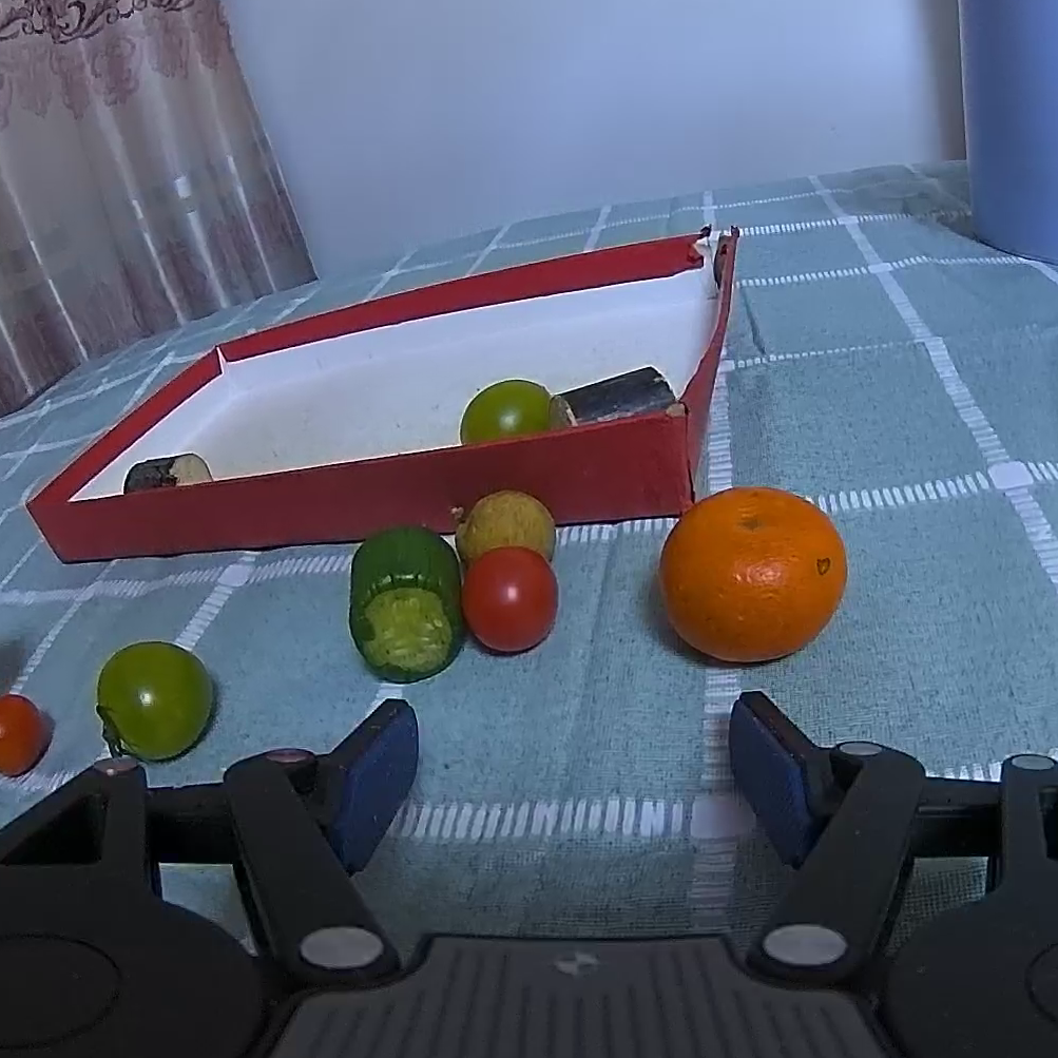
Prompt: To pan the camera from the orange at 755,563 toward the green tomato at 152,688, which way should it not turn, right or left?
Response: right

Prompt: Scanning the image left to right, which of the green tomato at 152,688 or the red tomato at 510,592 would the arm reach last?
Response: the red tomato

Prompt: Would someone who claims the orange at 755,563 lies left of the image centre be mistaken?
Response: yes

